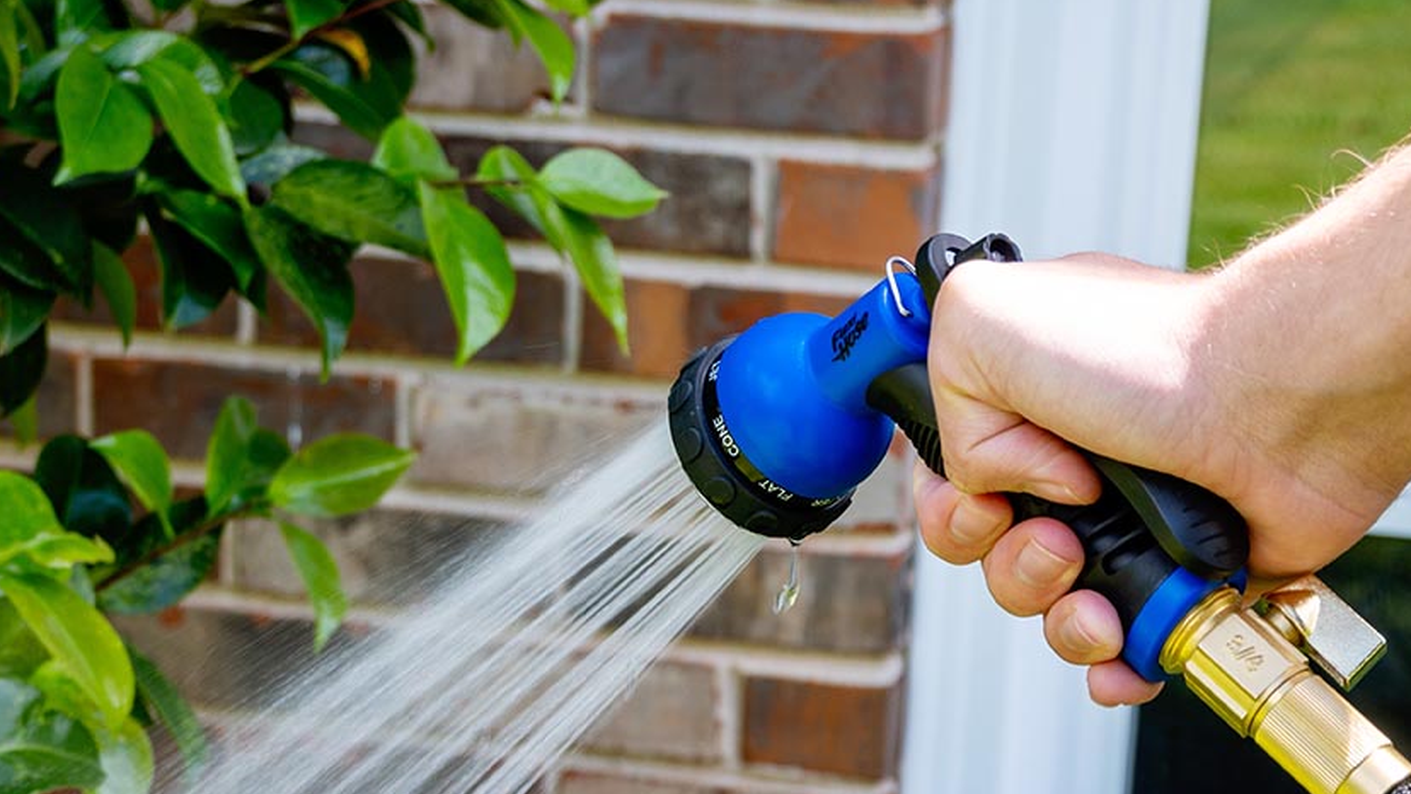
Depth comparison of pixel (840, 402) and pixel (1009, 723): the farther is pixel (1009, 723).
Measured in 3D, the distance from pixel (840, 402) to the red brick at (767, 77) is 0.5 m.
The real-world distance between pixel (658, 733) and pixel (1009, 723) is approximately 0.2 m.
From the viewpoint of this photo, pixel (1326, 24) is 1.9 m away.
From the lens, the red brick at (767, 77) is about 1.8 m away.
